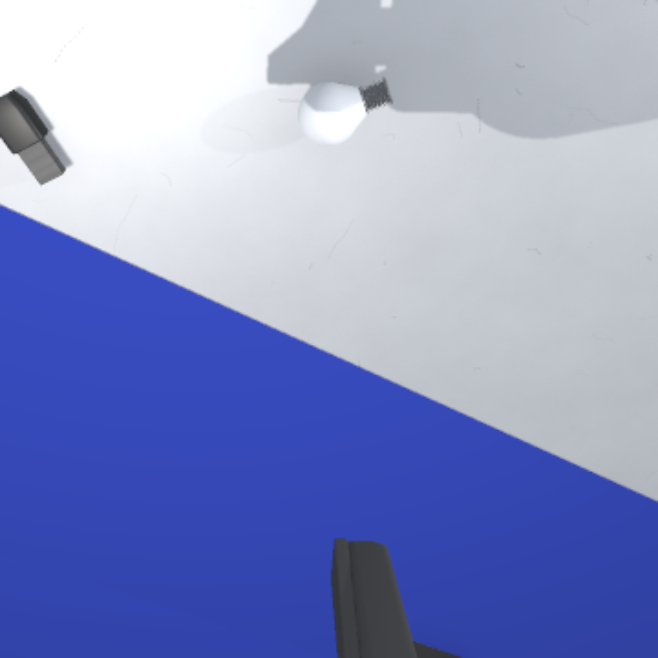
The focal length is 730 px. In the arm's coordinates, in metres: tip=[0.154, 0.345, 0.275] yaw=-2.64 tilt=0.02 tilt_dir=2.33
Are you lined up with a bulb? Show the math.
Bulb: pixel (339, 110)
Spot straight below the gripper: (213, 113)
Offset right in the picture ≈ 0.055 m
Offset up in the picture ≈ 0.010 m
Picture right, in the arm's axes = (cos(yaw), sin(yaw)) = (cos(-2.64), sin(-2.64)) = (-0.877, -0.481)
Picture up, in the arm's axes = (-sin(yaw), cos(yaw)) = (0.481, -0.877)
Move = offset right × picture right + offset up × picture up = 0.055 × (-0.877, -0.481) + 0.010 × (0.481, -0.877) = (-0.043, -0.035) m
Target = tip + move = (0.154, 0.345) + (-0.043, -0.035) = (0.111, 0.310) m
Length of the move = √((-0.043)² + (-0.035)²) = 0.055 m
Lined up (within 0.02 m)? 0.055 ≥ 0.02, so no
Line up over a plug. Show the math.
Plug: pixel (24, 136)
Spot straight below the gripper: (213, 113)
Offset right in the picture ≈ -0.083 m
Offset up in the picture ≈ -0.007 m
Picture right, in the arm's axes = (cos(yaw), sin(yaw)) = (cos(-2.64), sin(-2.64)) = (-0.877, -0.481)
Picture up, in the arm's axes = (-sin(yaw), cos(yaw)) = (0.481, -0.877)
Move = offset right × picture right + offset up × picture up = -0.083 × (-0.877, -0.481) + (-0.007) × (0.481, -0.877) = (0.069, 0.046) m
Target = tip + move = (0.154, 0.345) + (0.069, 0.046) = (0.223, 0.391) m
Length of the move = √(0.069² + 0.046²) = 0.083 m
Lined up before moving (within 0.02 m)? 0.083 ≥ 0.02, so no
